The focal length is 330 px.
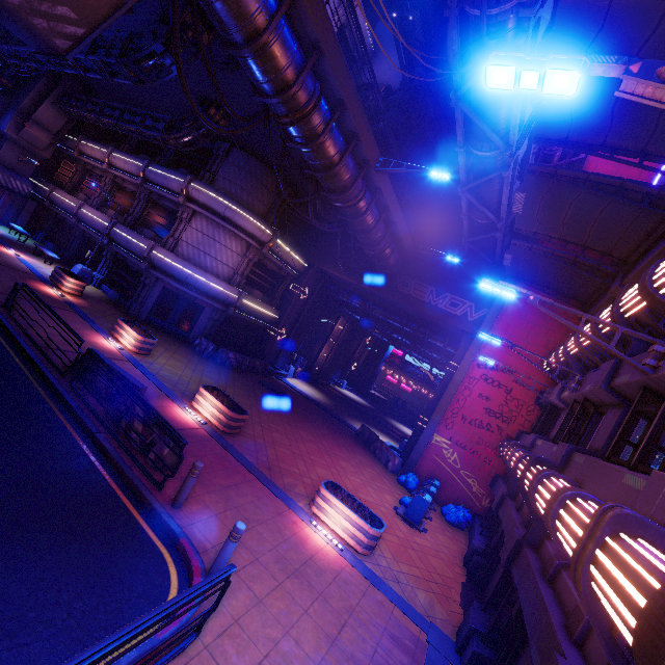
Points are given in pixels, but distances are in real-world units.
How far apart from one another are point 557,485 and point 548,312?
3.19 meters

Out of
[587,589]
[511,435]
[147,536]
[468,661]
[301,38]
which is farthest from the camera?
[511,435]

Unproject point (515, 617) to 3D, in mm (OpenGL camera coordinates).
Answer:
(3680, -5723, -6672)

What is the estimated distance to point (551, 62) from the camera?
8.21 ft

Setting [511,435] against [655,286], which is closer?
[655,286]

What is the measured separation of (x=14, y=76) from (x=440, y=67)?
31049mm

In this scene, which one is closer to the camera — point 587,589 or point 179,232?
point 587,589

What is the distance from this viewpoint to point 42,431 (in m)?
7.69

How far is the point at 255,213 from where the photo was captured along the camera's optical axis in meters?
20.8

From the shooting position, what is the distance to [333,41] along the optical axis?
9.98m

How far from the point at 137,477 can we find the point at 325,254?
20.8m

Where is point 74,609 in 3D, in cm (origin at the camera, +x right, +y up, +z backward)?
(-368, -394, -473)

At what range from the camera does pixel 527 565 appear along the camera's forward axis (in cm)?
661

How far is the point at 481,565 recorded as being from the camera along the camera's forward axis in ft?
37.3

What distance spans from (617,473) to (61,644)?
319 inches

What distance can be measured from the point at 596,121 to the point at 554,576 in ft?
32.9

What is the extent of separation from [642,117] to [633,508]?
8475 millimetres

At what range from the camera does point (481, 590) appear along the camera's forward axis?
36.0 ft

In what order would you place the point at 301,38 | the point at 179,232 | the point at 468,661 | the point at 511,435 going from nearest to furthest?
1. the point at 468,661
2. the point at 301,38
3. the point at 511,435
4. the point at 179,232

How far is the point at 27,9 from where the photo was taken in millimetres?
6211

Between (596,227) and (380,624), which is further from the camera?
(596,227)

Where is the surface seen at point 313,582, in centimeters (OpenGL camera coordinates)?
(-43, -556, -739)

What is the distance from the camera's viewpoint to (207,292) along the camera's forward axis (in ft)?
67.6
